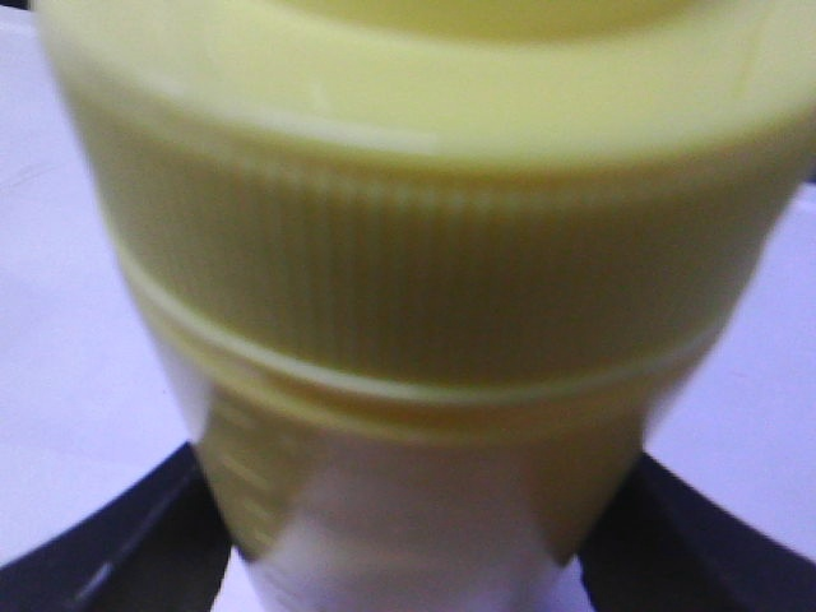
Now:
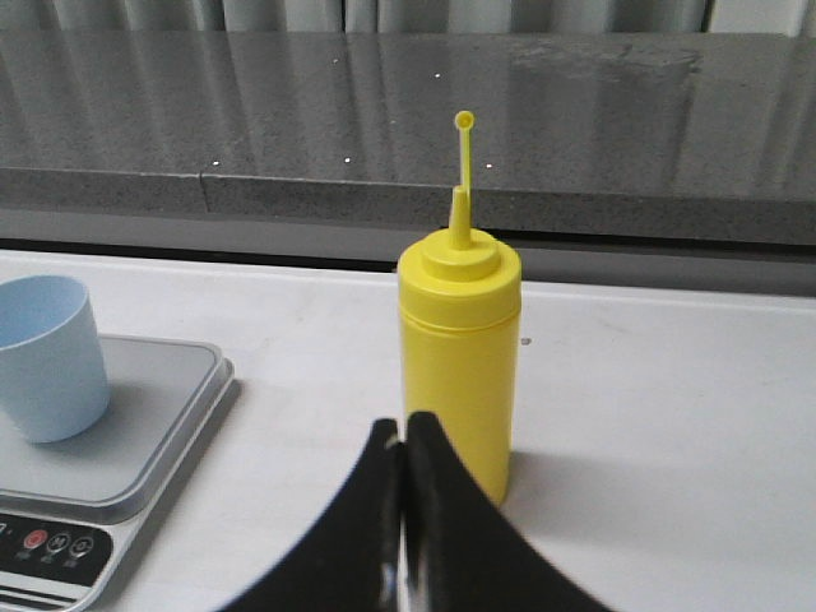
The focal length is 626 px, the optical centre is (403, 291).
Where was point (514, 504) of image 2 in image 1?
out of view
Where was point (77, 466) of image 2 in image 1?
out of view
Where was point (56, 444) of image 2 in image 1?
out of view
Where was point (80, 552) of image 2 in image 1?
out of view
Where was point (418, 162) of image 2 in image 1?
out of view
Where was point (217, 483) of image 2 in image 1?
out of view
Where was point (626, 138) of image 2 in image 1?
out of view
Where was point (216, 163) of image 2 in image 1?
out of view
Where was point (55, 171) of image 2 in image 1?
out of view
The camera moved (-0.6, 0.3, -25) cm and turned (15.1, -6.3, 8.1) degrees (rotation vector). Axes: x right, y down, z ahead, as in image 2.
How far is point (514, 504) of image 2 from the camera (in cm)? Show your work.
Match in image 1: out of view, so can't triangulate
Depth by eye ≈ 38.6 cm
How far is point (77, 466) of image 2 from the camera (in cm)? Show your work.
Match in image 1: out of view, so can't triangulate
Depth by eye ≈ 38.0 cm
